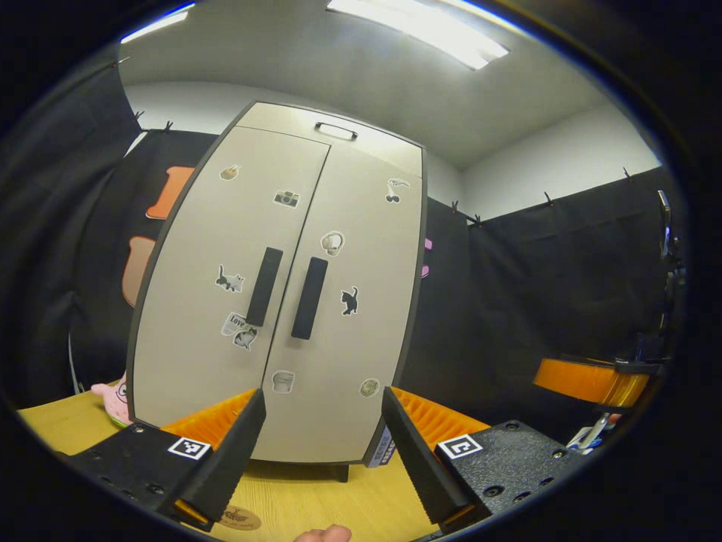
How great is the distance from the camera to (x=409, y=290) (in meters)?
0.513

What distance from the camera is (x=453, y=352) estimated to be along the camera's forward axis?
109.0 cm

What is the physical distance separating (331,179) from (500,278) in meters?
1.112

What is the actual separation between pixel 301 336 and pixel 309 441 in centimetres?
27.0

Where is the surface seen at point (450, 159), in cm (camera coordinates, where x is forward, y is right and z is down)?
(231.7, 104.5, -139.6)

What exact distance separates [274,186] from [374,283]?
1.024 feet

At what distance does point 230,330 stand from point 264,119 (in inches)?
23.66

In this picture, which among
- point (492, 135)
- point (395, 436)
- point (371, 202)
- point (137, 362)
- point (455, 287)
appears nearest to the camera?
point (395, 436)

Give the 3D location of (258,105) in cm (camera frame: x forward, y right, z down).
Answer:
(49.0, -27.0, -55.1)

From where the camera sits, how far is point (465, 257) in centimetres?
129.0

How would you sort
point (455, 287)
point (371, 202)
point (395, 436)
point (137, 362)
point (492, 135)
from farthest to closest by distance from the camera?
point (492, 135), point (455, 287), point (371, 202), point (137, 362), point (395, 436)

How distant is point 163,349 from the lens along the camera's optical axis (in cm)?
30.5

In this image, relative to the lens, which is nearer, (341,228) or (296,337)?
(296,337)

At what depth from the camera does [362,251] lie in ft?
1.618

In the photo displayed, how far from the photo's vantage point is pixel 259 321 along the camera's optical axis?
0.365 m

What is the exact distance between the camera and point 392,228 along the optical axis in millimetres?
534

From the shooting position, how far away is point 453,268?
4.037 ft

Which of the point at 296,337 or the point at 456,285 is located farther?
the point at 456,285

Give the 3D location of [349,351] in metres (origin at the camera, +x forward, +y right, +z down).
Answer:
(0.438, -0.019, 0.176)

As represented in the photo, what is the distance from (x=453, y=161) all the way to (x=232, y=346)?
111.01 inches

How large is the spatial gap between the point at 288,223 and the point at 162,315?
0.318 metres

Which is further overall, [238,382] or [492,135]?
[492,135]

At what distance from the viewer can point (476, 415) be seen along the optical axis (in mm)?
921
